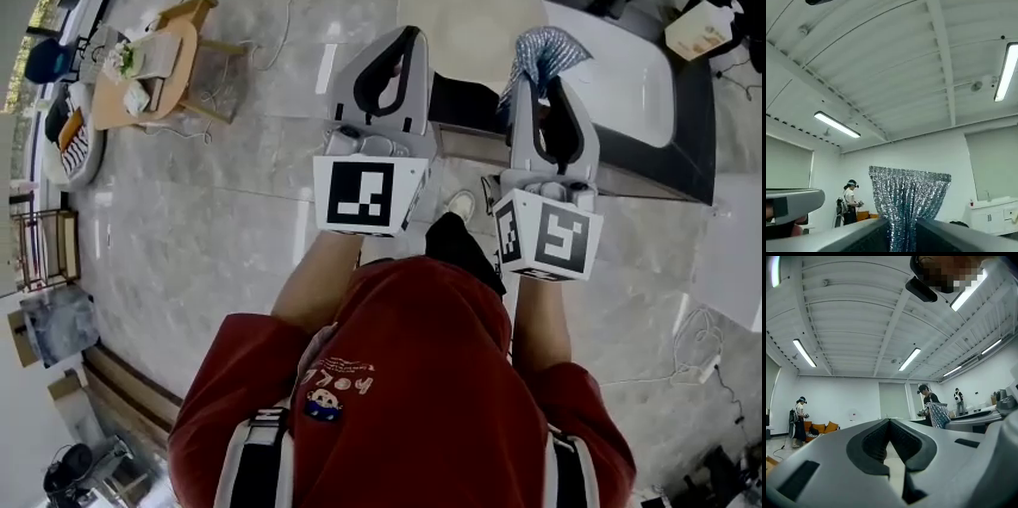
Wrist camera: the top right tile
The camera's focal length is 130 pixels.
### What distance separates the surface at (960,99) from the camera?
2.39m

### What distance separates the surface at (850,129) from the camera?
2.66m

### What distance separates the surface at (999,181) from the camera?
2.10m

### What distance separates the surface at (905,76) from the camera?
1.97m

### What distance separates the surface at (955,90) from the camera?
2.20m

### What distance separates the surface at (917,54) from the camera?
1.66m

### More than 4m between the camera and the surface at (1014,172)?
no

